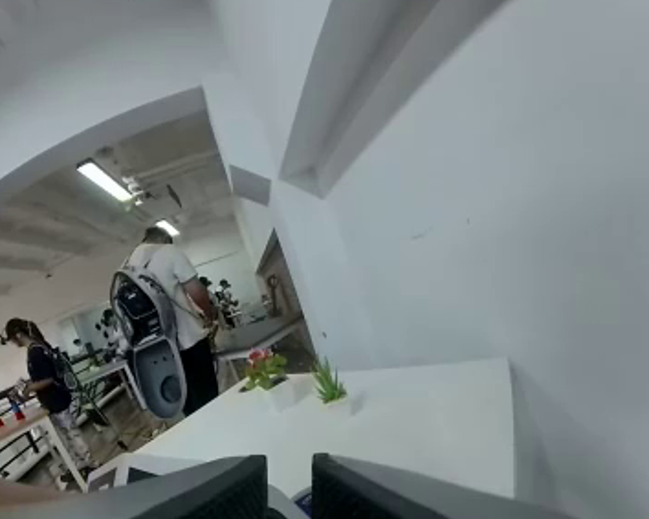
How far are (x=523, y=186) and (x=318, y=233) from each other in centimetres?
91.6

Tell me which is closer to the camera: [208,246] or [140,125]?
[140,125]

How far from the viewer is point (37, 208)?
289.2 centimetres

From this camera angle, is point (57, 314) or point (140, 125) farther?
point (57, 314)

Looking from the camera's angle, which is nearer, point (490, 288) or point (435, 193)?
point (490, 288)

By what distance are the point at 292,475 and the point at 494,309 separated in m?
0.498

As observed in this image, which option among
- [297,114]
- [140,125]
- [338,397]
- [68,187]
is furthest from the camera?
[68,187]

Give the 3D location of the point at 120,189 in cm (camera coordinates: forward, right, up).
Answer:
(316.4, -263.9, 105.3)

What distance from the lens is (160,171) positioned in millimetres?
3254

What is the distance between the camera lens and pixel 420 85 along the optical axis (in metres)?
0.546

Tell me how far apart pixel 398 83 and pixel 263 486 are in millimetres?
735

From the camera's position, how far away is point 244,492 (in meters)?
0.072

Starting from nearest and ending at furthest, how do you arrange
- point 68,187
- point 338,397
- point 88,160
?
1. point 338,397
2. point 88,160
3. point 68,187

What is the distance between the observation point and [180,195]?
14.048 feet

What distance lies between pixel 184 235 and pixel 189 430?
14.395 ft

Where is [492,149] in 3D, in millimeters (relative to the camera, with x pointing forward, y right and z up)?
(450, 284, 195)

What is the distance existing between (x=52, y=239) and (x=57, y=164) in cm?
415.4

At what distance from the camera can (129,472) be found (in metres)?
0.101

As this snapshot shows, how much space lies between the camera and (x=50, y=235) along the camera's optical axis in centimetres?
360.6

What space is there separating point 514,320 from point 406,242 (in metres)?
0.362

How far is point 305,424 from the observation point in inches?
19.38

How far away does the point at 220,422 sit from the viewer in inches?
23.42

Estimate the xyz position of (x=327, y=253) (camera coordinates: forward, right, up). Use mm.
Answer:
(1259, 13, 25)
